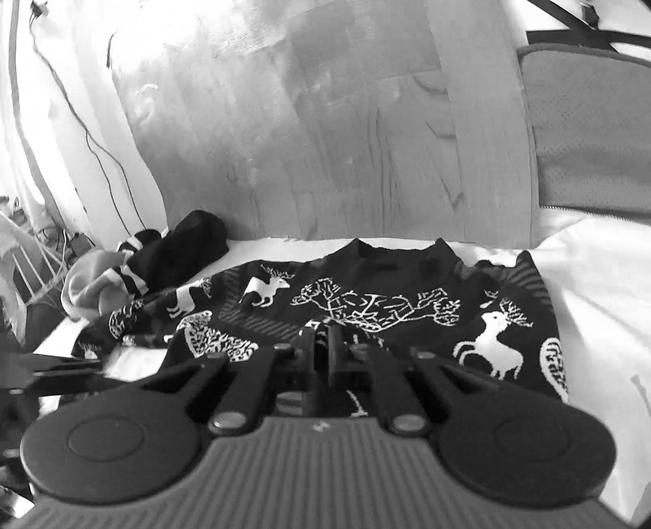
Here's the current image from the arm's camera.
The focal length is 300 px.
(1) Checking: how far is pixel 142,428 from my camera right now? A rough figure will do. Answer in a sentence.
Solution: It's about 5 centimetres away.
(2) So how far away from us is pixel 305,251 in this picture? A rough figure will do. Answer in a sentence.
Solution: Pixel 305,251 sits about 48 centimetres away.
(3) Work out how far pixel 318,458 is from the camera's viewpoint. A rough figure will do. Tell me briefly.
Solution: Roughly 5 centimetres from the viewpoint.
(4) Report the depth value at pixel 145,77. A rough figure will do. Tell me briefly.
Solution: Roughly 42 centimetres from the viewpoint.
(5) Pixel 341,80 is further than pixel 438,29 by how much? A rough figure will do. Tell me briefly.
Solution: Close to 9 centimetres.
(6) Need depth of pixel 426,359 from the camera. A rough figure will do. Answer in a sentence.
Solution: Pixel 426,359 sits about 8 centimetres away.
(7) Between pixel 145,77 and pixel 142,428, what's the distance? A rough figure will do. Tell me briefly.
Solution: Roughly 62 centimetres in a straight line.
